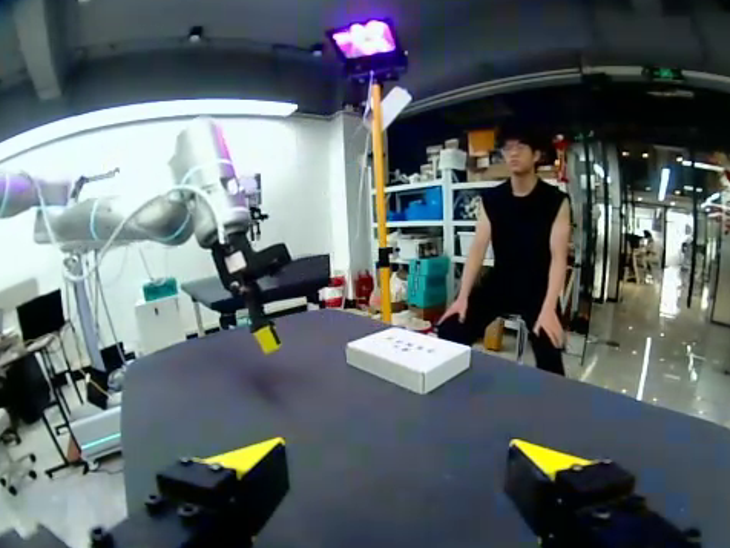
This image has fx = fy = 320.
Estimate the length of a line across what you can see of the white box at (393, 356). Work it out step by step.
Actual size ≈ 21.9 cm
Endpoints: (347, 345), (457, 372)
Size in pixels = √((457 - 347)² + (372 - 345)²) = 113 px
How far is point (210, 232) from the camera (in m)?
0.41
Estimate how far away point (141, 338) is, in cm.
224.6
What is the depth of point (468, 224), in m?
2.84
